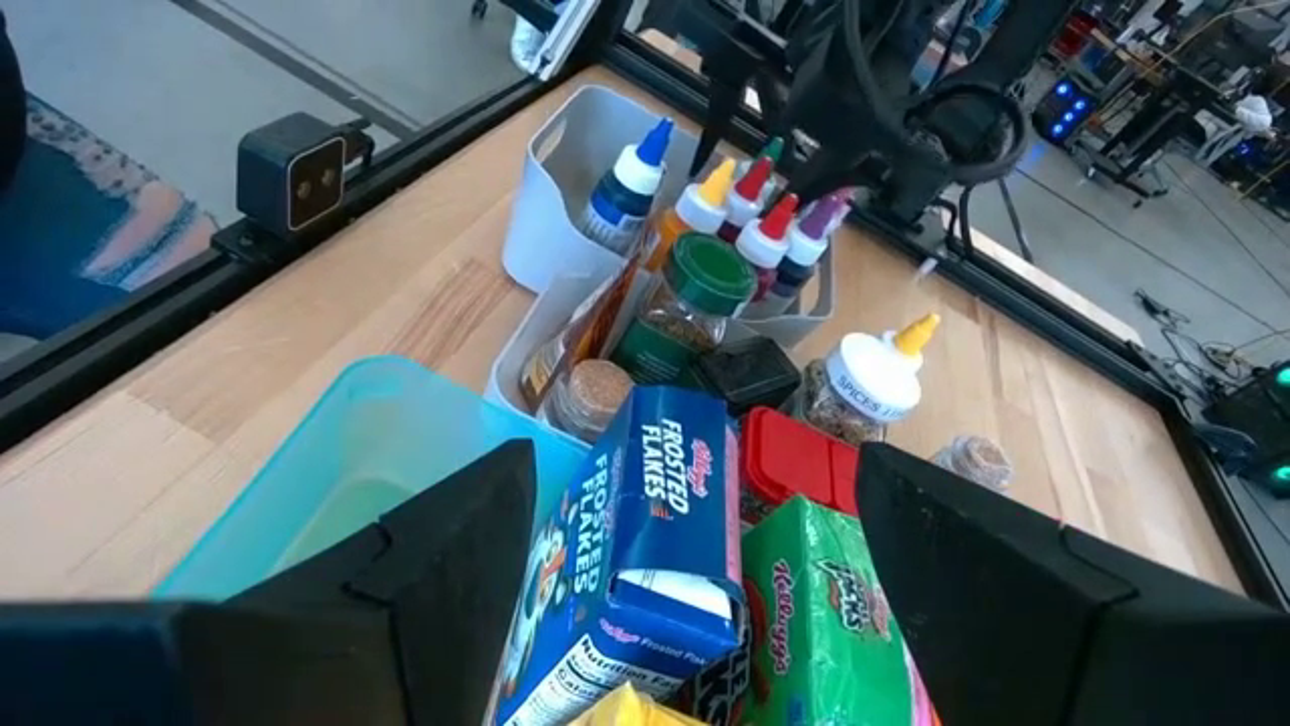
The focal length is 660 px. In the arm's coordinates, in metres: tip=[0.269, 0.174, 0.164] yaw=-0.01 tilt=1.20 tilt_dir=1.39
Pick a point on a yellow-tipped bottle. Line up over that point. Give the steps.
Yellow-tipped bottle: at (869, 374)
Where the gripper would land: below the picture
Error right in the picture: about 0.134 m
Error up in the picture: about 0.144 m
Picture right, in the arm's axes = (cos(yaw), sin(yaw)) = (cos(-0.01), sin(-0.01)) = (1.000, -0.010)
Picture up, in the arm's axes = (-sin(yaw), cos(yaw)) = (0.010, 1.000)
Move = error right * picture right + error up * picture up = 0.134 * (1.000, -0.010) + 0.144 * (0.010, 1.000) = (0.135, 0.143) m
Goal = tip + move = (0.269, 0.174) + (0.135, 0.143) = (0.404, 0.317) m
Distance to move = sqrt(0.135^2 + 0.143^2) = 0.197 m
Already lined up (within 0.02 m)? 0.197 >= 0.02, so no
